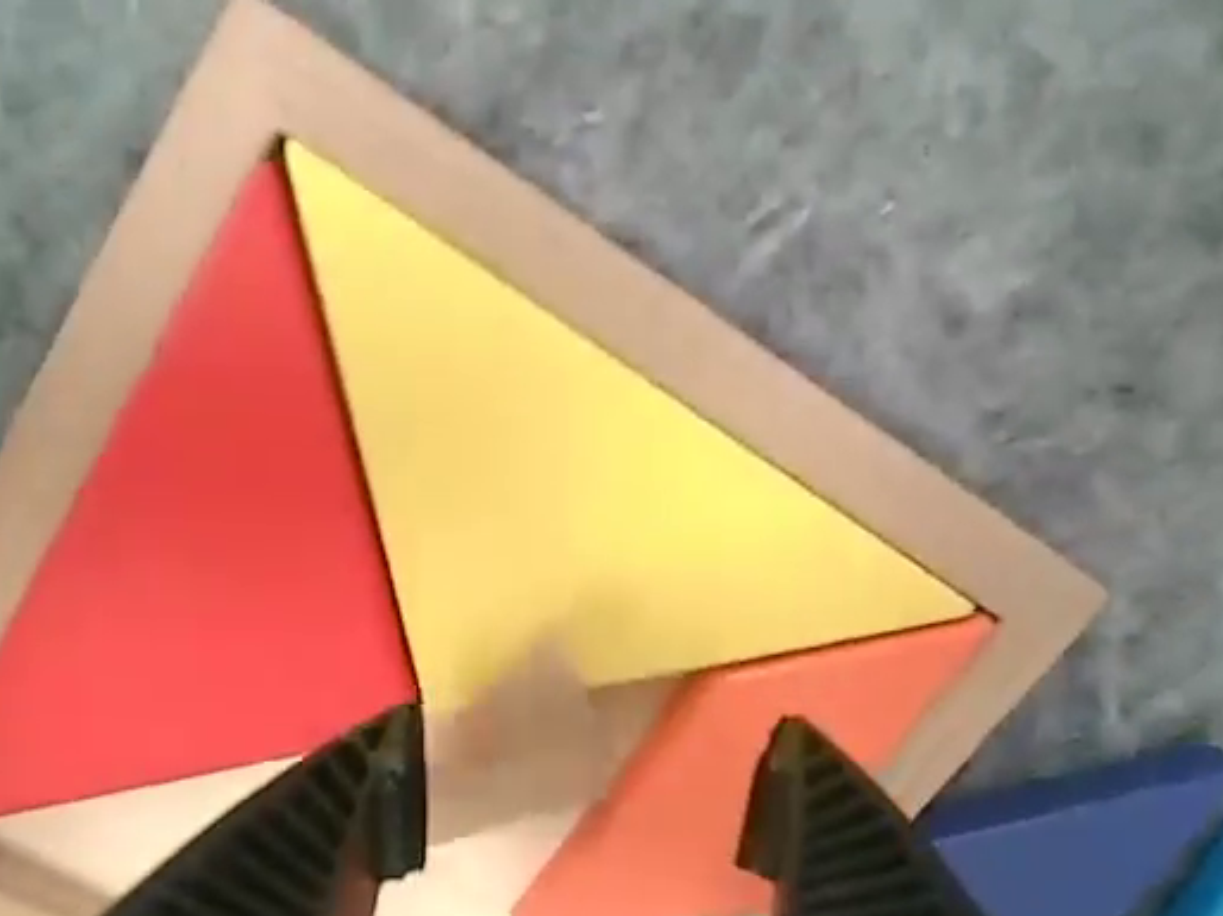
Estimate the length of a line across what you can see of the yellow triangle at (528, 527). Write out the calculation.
True span ~ 4.7 cm
Edge pixels: (421, 686), (635, 371)
Span in pixels = sqrt((635 - 421)**2 + (686 - 371)**2) = 381 px
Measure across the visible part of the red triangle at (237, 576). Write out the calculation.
True span ~ 4.5 cm
Edge pixels: (79, 492), (410, 669)
Span in pixels = sqrt((410 - 79)**2 + (669 - 492)**2) = 375 px
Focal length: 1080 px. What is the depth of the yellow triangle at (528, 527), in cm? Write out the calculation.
Distance = focal length * true span / span in pixels = 1080 * 4.7 / 381 = 13.3 cm
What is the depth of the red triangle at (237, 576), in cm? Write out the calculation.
Distance = focal length * true span / span in pixels = 1080 * 4.5 / 375 = 13.0 cm
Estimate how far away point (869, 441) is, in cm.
13.0
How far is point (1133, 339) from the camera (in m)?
0.135
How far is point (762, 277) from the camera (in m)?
0.131
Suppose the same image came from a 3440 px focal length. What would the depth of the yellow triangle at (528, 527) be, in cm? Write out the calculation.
Distance = focal length * true span / span in pixels = 3440 * 4.7 / 381 = 42.4 cm
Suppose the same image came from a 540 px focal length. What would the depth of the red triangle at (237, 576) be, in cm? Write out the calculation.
Distance = focal length * true span / span in pixels = 540 * 4.5 / 375 = 6.5 cm
